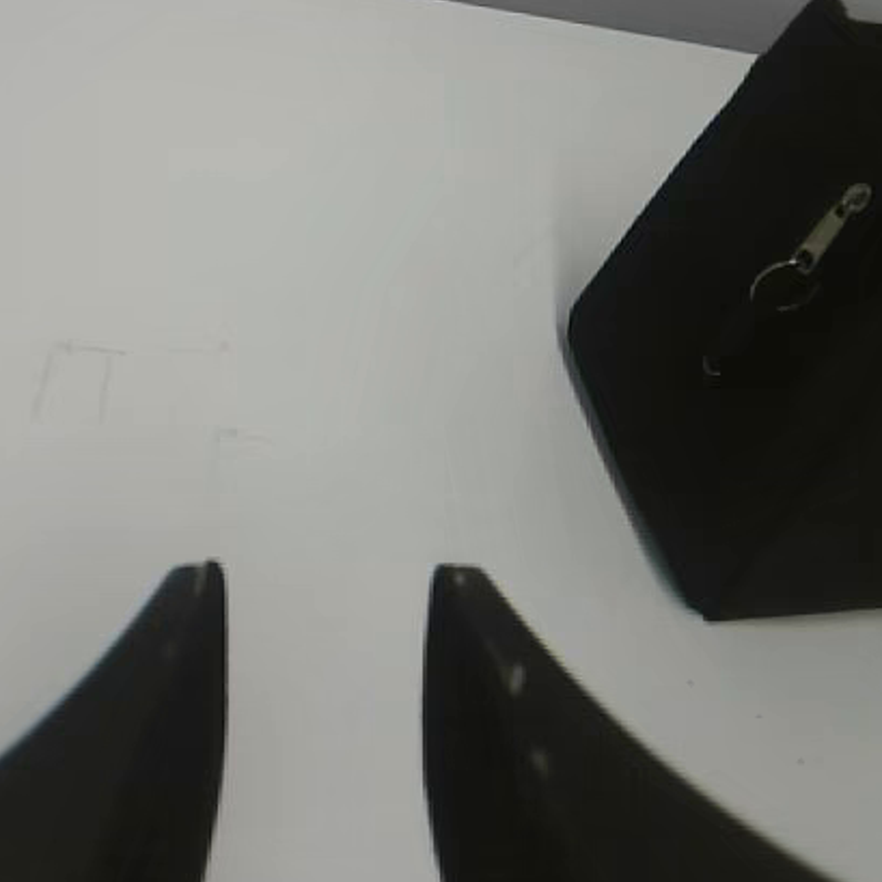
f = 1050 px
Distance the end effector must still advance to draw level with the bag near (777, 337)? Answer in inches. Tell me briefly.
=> I'd say 9.6 inches.
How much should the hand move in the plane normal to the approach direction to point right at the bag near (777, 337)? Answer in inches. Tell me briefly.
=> Move 6.1 inches to the right and 1.9 inches down.
